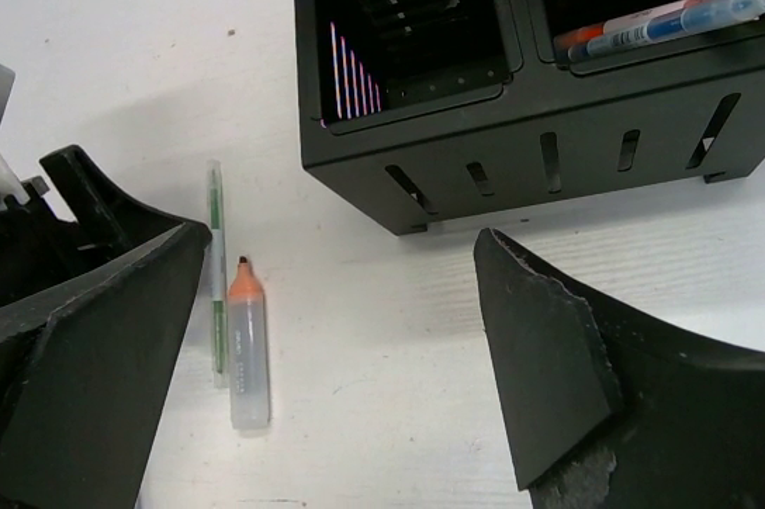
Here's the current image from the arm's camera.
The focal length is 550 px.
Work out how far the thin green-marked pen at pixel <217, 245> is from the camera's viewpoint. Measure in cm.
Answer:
37.6
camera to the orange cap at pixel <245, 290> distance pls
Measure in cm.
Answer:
34.8
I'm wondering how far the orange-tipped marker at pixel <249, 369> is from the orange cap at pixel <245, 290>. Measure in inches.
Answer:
1.9
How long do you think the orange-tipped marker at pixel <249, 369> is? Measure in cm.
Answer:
10.3
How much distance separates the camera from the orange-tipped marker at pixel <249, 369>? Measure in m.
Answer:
0.329
